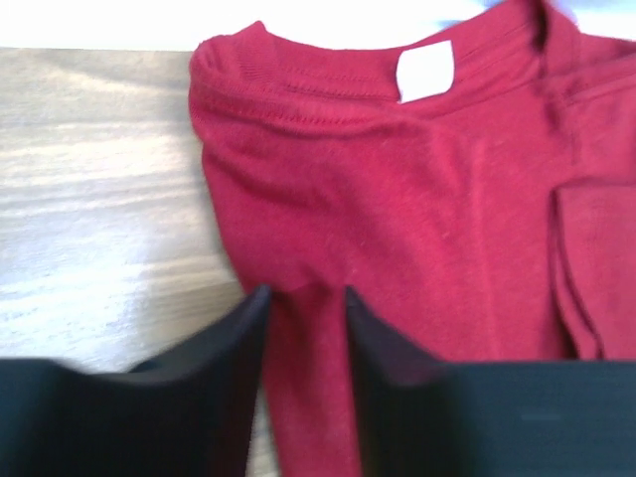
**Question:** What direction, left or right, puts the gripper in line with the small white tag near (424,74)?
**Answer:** Right!

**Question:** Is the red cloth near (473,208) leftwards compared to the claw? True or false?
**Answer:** false

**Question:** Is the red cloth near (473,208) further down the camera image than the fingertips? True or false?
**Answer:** False.

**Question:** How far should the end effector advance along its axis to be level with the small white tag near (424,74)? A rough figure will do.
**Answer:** About 9 centimetres, forward only.

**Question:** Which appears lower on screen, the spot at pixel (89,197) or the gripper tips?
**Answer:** In the image, the gripper tips appear lower than the spot at pixel (89,197).

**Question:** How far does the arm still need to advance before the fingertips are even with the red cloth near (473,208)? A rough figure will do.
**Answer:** 5 centimetres in the pointing direction.

